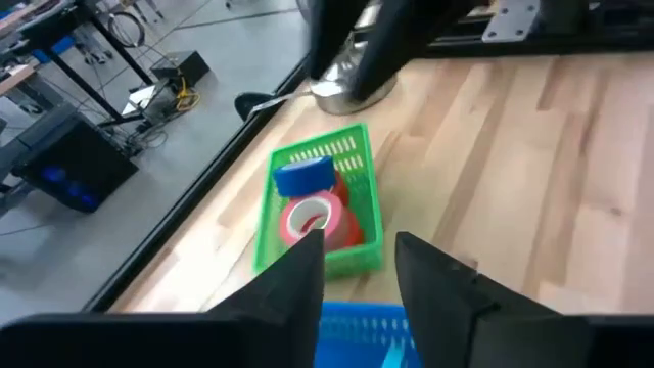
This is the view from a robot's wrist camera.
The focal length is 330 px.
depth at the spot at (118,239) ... 208cm
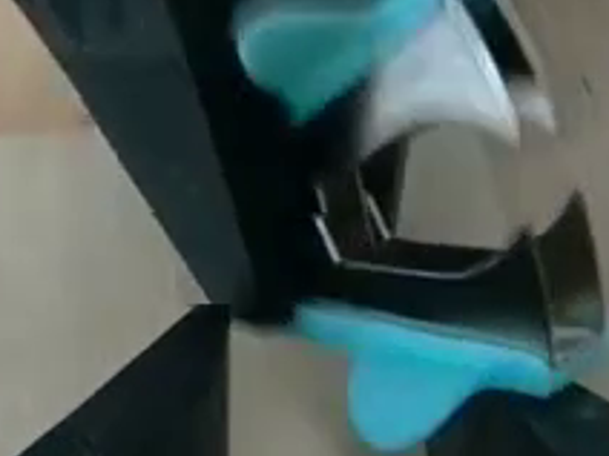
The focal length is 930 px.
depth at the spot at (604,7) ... 17cm
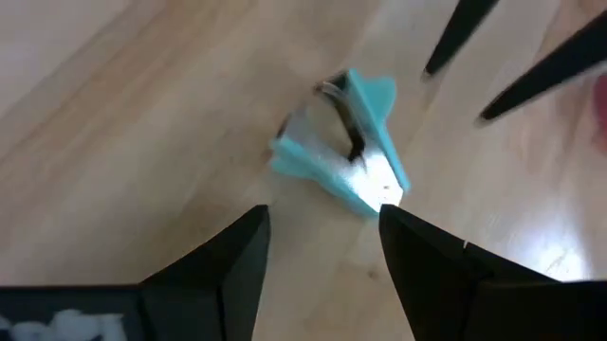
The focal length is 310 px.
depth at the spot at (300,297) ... 10cm
